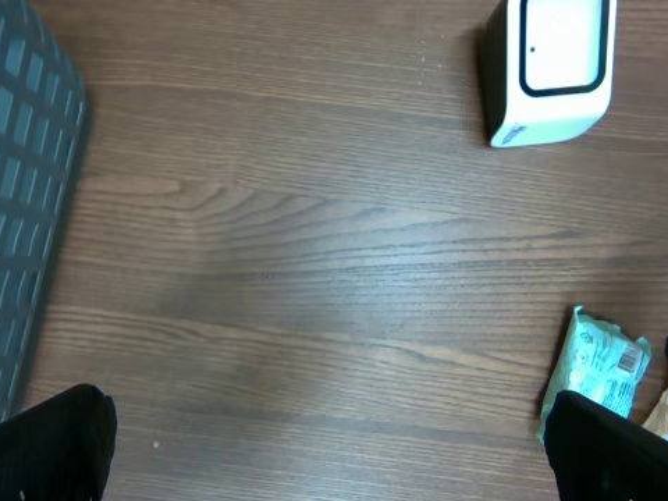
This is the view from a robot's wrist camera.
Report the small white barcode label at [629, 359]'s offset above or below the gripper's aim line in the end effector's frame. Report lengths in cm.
Down 19 centimeters.
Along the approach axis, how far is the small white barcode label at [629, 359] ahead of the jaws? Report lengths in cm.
~24 centimeters.
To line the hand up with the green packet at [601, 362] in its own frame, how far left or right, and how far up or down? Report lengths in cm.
Right 24 centimeters; down 18 centimeters.
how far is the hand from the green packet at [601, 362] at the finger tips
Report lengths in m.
~0.38 meters.
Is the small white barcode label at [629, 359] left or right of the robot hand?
Right.
